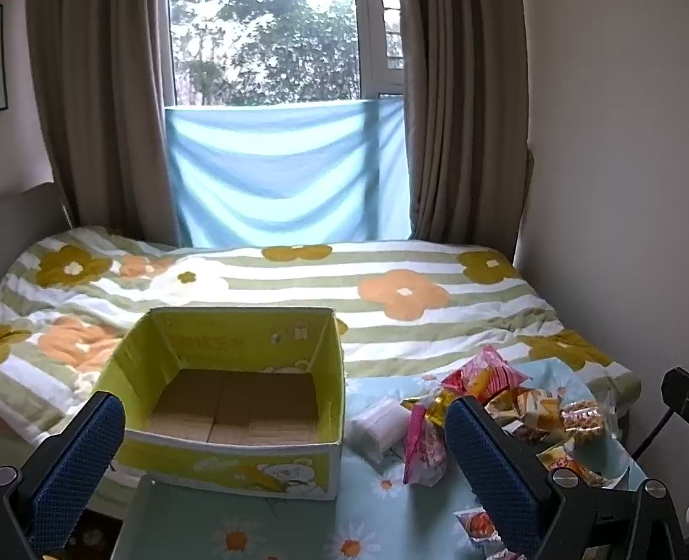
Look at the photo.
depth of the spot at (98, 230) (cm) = 136
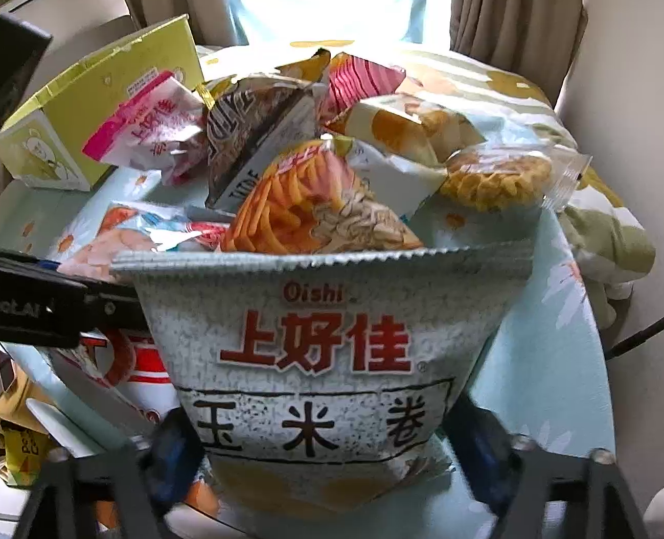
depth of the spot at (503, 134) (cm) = 26
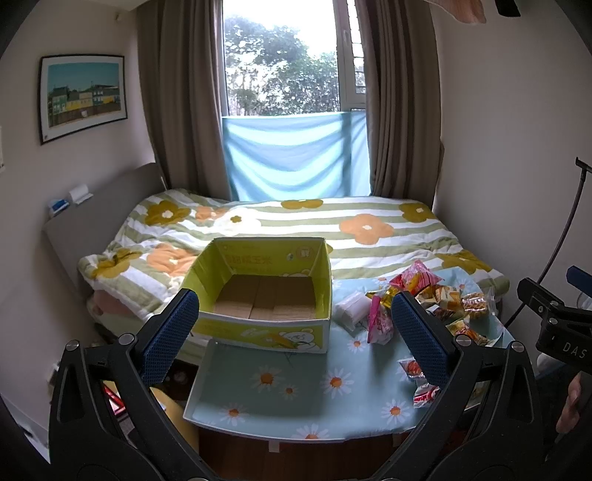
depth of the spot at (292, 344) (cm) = 37
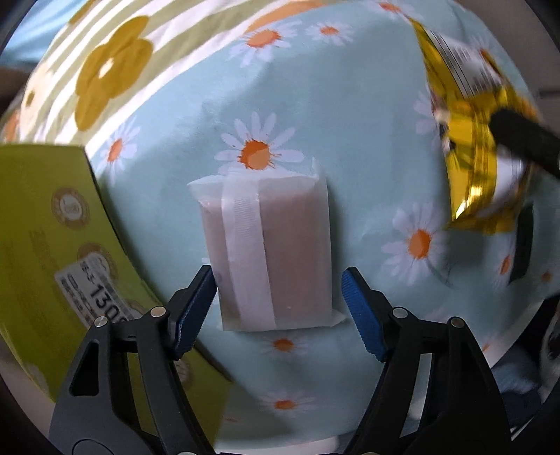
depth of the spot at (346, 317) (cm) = 14
